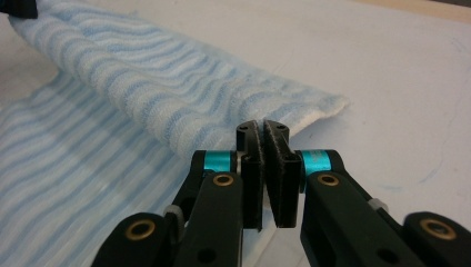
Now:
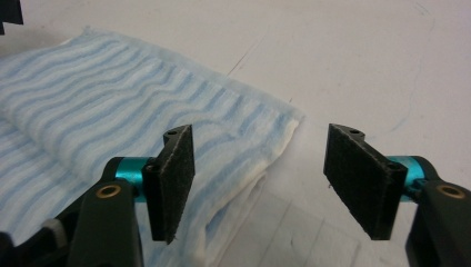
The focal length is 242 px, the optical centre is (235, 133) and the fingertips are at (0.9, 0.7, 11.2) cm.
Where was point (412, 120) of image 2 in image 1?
[444, 172]
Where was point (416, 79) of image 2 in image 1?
[449, 125]
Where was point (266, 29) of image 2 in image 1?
[290, 52]
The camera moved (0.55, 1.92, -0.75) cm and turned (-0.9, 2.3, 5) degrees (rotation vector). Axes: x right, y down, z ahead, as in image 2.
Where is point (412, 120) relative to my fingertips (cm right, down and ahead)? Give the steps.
Same point in image 1: (444, 172)
Lens distortion: small
Without the rotation = (444, 172) rotated by (0.9, -2.3, -5) degrees = (430, 150)
Disparity in y = 150 − 120 = 30 px
Pixels from centre = 150 − 133 = 17 px
Depth = (focal length × move down − pixels from centre × move ahead) ÷ disparity = (242 × 1.92 − 17 × (-0.75)) ÷ 30 = (464.64 − (-12.75)) ÷ 30 = 477.39 ÷ 30 = 15.9 cm
Right of the camera ≈ 11.8 cm
Down from the camera ≈ -0.8 cm
From the fingertips = (right, down, depth) − fingertips = (11.8, -0.8, 15.9) − (0.9, 0.7, 11.2) = (10.9, -1.5, 4.7) cm
Between the fingers? no
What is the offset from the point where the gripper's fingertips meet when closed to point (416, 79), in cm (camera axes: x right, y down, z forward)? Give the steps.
Same point in image 1: (449, 125)
Lens distortion: small
Without the rotation = (449, 125) rotated by (0.9, -2.3, -5) degrees = (431, 104)
Disparity in y = 104 − 79 = 25 px
Pixels from centre = 104 − 133 = -29 px
Depth = (focal length × move down − pixels from centre × move ahead) ÷ disparity = (242 × 1.92 − (-29) × (-0.75)) ÷ 25 = (464.64 − 21.75) ÷ 25 = 442.89 ÷ 25 = 17.7 cm
Right of the camera ≈ 13.4 cm
Down from the camera ≈ -4.0 cm
From the fingertips = (right, down, depth) − fingertips = (13.4, -4.0, 17.7) − (0.9, 0.7, 11.2) = (12.5, -4.7, 6.5) cm
Between the fingers? no
